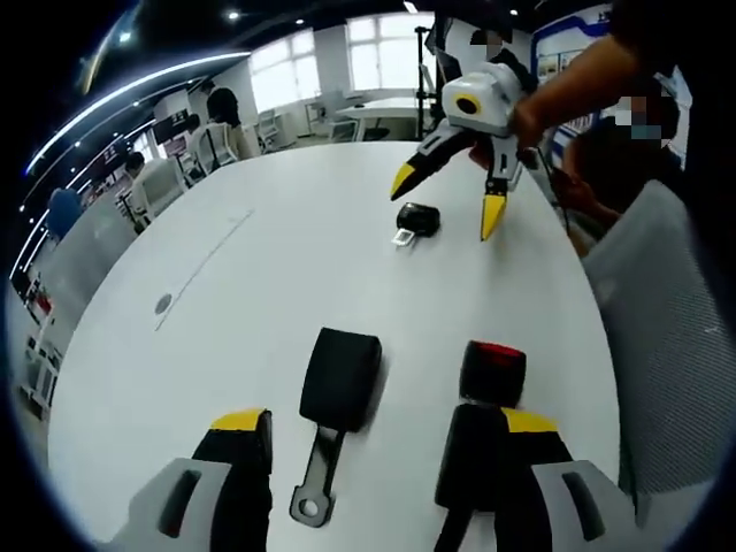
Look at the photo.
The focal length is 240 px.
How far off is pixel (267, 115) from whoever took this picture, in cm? 291.8
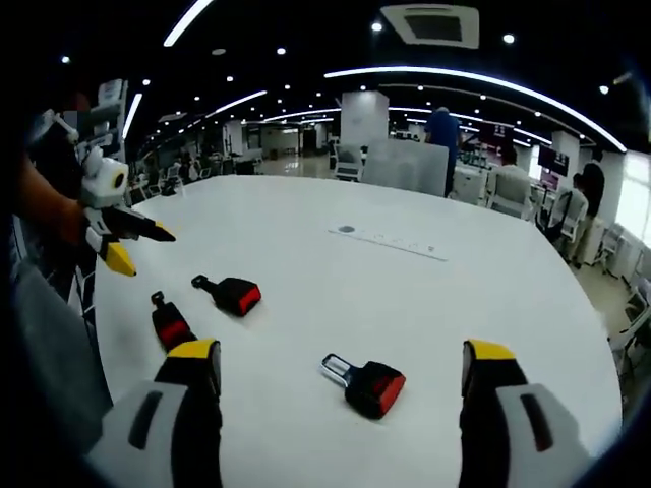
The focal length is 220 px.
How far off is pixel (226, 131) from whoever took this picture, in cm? 519.8
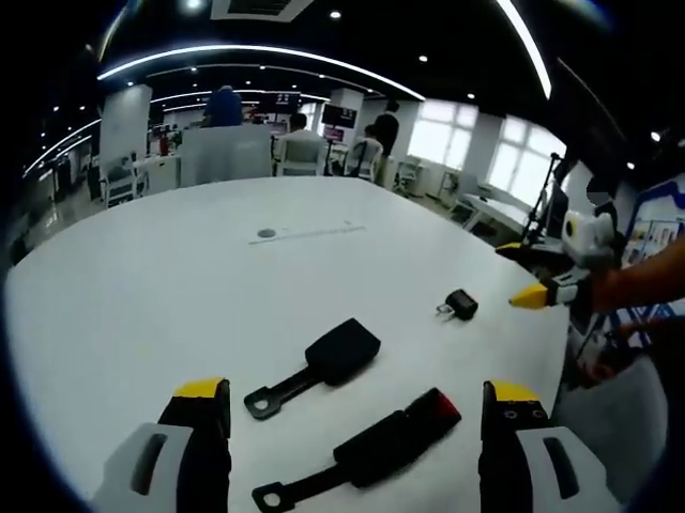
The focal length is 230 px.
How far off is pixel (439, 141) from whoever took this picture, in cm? 380.7
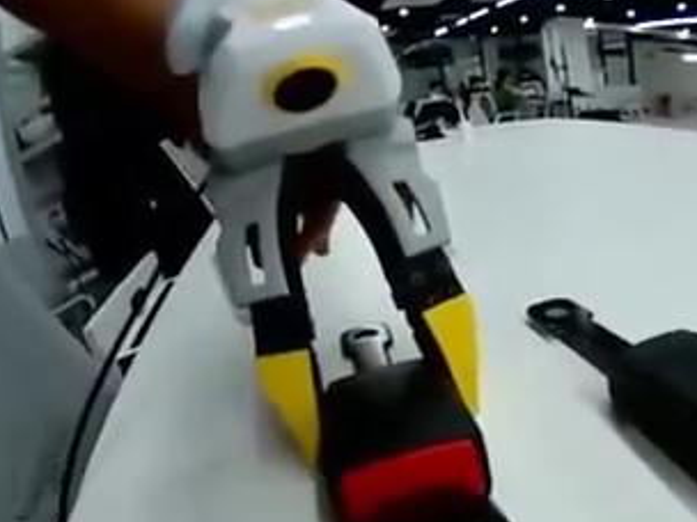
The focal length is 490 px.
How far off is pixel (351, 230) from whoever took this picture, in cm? 52.1
